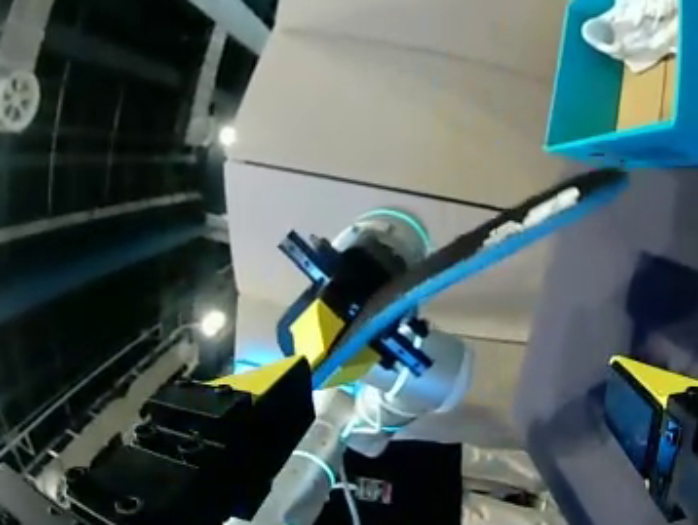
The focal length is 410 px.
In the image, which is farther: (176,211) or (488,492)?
(176,211)

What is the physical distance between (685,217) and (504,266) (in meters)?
1.361

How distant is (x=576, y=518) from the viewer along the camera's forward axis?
0.540 m

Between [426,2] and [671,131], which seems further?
[426,2]

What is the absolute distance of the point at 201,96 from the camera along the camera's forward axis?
5.350 meters

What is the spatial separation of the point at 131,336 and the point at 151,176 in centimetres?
216.4

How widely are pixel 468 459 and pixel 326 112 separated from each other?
4.846 ft

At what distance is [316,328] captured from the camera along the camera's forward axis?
20.7cm

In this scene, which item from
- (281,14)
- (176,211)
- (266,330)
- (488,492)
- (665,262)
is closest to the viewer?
(665,262)

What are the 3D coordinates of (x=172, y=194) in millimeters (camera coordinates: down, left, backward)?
(-894, 2642, -5604)

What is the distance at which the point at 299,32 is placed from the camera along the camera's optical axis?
1.717 metres

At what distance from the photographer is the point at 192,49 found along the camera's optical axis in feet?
15.929

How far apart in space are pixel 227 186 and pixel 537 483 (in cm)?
173.5

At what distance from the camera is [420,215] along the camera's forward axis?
167.3cm

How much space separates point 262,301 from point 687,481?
7.230 feet

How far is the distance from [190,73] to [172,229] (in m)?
2.219

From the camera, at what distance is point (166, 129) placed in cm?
509.3

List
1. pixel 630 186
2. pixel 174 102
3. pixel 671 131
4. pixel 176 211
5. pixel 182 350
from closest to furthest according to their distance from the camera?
pixel 671 131
pixel 630 186
pixel 174 102
pixel 176 211
pixel 182 350

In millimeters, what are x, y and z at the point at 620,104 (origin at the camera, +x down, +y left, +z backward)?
(-285, -482, -583)

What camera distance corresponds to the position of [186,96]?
17.001 ft

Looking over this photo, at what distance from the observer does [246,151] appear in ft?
5.500

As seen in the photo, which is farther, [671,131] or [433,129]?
[433,129]

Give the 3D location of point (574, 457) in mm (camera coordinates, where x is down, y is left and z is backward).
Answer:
(370, -376, -603)
